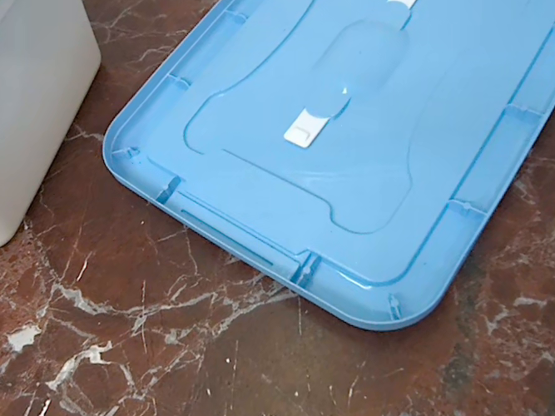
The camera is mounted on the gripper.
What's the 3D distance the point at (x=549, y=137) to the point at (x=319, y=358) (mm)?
187 mm.
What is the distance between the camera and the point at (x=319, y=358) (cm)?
30.8 cm.
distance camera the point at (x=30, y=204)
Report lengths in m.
0.385 m.
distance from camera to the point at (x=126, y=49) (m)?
0.462 m.
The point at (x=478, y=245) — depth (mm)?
331 mm.
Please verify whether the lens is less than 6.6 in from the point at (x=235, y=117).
No.
